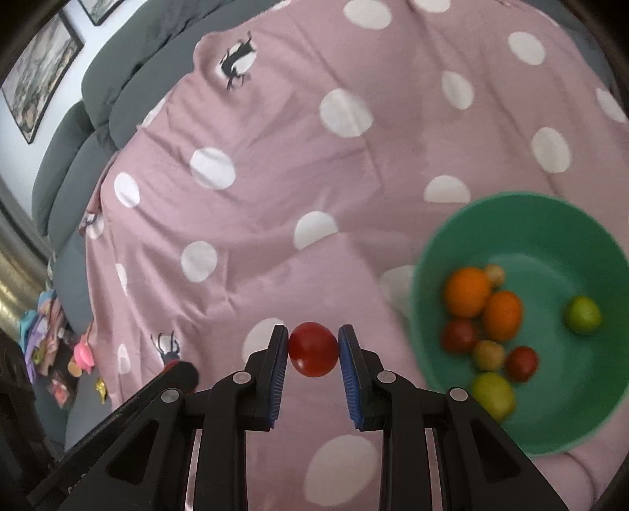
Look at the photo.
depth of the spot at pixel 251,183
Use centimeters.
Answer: 32.0 cm
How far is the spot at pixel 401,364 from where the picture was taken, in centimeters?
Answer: 17.3 cm
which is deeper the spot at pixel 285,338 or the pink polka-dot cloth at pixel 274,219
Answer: the pink polka-dot cloth at pixel 274,219
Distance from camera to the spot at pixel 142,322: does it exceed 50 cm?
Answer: no
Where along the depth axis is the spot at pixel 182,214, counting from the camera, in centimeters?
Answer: 35.0 cm
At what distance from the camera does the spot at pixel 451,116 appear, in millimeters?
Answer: 270 mm
